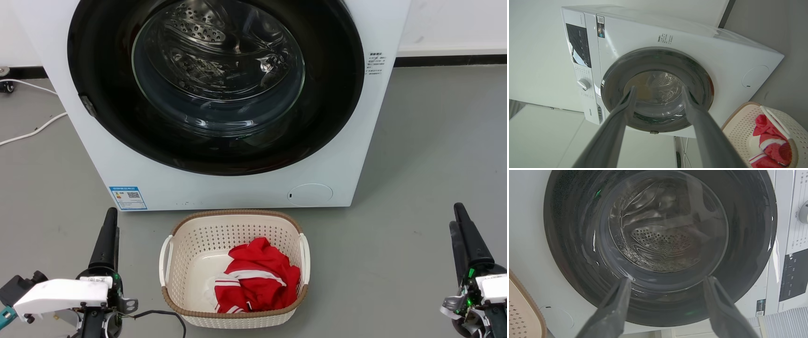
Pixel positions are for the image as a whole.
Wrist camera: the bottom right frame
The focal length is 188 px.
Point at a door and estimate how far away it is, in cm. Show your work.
Pixel: (573, 235)
Edges: (545, 233), (775, 233)
Apparent size = 775 - 545 = 230 px
True size: about 48.9 cm
Distance = focal length * true size / apparent size = 188 * 48.9 / 230 = 40.0 cm
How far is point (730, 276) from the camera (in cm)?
46.1
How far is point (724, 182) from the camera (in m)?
0.358
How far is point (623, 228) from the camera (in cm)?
48.3
